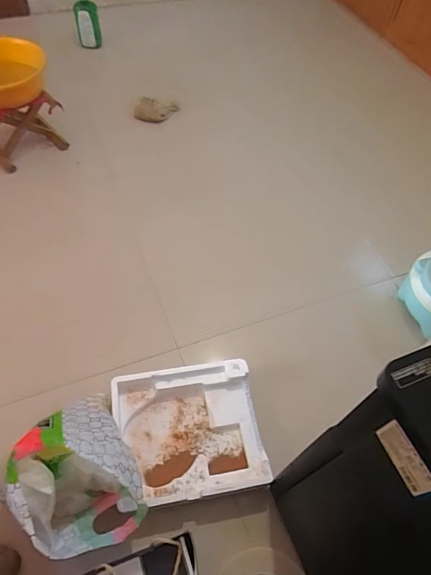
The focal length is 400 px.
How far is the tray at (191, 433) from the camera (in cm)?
104.3
